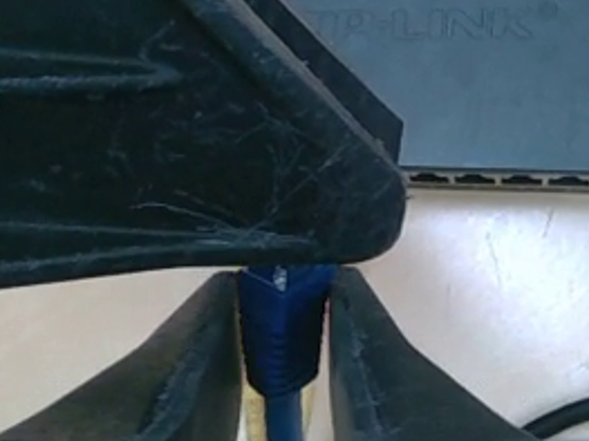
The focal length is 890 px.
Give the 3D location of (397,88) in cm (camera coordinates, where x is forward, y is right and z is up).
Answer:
(27.9, 3.3, 4.2)

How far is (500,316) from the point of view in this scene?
0.277 meters

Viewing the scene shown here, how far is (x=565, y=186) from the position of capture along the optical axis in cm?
27.2

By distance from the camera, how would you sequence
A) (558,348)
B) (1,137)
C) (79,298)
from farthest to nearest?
(79,298)
(558,348)
(1,137)

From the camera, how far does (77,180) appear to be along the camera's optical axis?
0.104 meters

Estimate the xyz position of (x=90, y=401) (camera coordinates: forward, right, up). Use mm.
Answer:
(92, -21, -18)

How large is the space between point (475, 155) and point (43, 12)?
191 millimetres

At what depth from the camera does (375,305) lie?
0.407 feet

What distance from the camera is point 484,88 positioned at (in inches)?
10.66

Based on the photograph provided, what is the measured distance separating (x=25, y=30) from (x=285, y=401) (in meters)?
0.074

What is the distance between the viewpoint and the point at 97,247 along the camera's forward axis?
107 mm

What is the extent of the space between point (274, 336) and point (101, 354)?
0.627 ft

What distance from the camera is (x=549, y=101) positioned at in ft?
0.867

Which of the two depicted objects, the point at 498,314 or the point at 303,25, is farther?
the point at 498,314

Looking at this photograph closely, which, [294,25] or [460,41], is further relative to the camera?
[460,41]

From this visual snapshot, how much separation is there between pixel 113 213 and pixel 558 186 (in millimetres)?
195

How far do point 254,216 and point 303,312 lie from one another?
2.6 centimetres

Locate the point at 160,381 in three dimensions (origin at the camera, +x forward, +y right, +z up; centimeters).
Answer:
(9.7, -1.4, -1.7)

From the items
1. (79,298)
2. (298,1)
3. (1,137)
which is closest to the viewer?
(1,137)

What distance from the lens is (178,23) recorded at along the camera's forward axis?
0.097 m

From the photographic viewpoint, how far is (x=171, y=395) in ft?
0.303

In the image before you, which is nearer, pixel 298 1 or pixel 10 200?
pixel 10 200

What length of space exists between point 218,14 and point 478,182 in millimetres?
195
